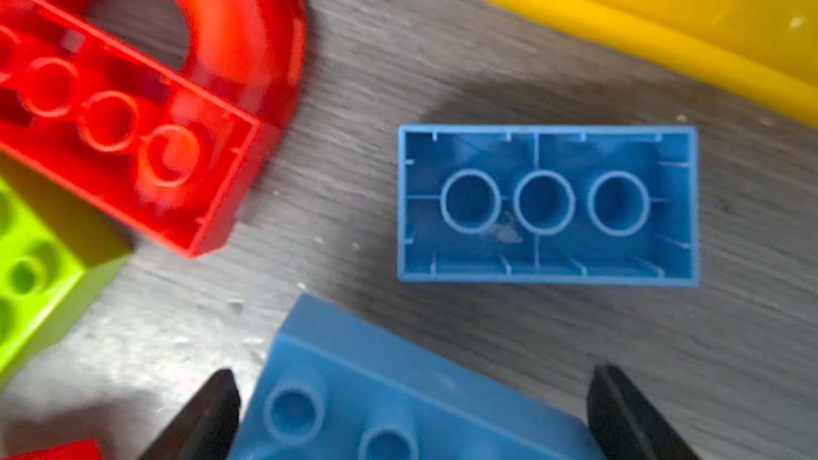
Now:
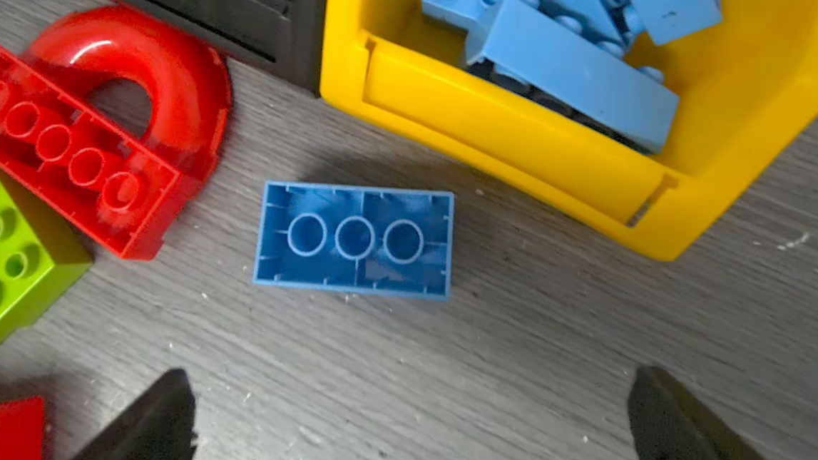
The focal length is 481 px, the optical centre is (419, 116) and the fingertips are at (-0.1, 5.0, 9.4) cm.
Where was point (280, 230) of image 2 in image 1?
[427, 197]
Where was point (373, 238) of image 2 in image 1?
[572, 201]
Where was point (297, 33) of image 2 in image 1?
out of view
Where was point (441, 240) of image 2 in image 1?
[679, 199]
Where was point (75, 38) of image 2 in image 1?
out of view
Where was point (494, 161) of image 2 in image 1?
[777, 77]
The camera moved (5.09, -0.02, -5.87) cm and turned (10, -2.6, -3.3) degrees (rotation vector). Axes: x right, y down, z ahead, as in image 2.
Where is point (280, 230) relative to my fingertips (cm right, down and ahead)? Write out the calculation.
Match in image 1: (427, 197)
Lens distortion: small
Corrected for the turn = (427, 197) rotated by (-10, 2.6, 3.3) degrees = (442, 288)
Disparity in x = 442 - 280 = 162 px
Pixels from centre = 442 - 419 = 23 px
Depth = (focal length × move right - pixels from centre × move ahead) / disparity = (481 × 5.09 - 23 × (-5.87)) / 162 = (2448.29 - (-135.01)) / 162 = 2583.3 / 162 = 15.9 cm
Right of the camera ≈ -4.6 cm
Down from the camera ≈ 3.5 cm
From the fingertips = (right, down, depth) - fingertips = (-4.6, 3.5, 15.9) - (-0.1, 5.0, 9.4) = (-4.5, -1.5, 6.5) cm
Would closing now pinch that exact spot? no
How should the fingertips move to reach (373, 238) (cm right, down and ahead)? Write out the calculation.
Match in image 1: (572, 201)
Lens distortion: small
Corrected for the turn = (572, 201) rotated by (-10, 2.6, 3.3) degrees = (597, 304)
Disparity in x = 597 - 373 = 224 px
Pixels from centre = 597 - 419 = 178 px
Depth = (focal length × move right - pixels from centre × move ahead) / disparity = (481 × 5.09 - 178 × (-5.87)) / 224 = (2448.29 - (-1044.86)) / 224 = 3493.15 / 224 = 15.6 cm
Right of the camera ≈ -1.5 cm
Down from the camera ≈ 3.7 cm
From the fingertips = (right, down, depth) - fingertips = (-1.5, 3.7, 15.6) - (-0.1, 5.0, 9.4) = (-1.4, -1.3, 6.2) cm
Would closing now pinch that exact spot? no
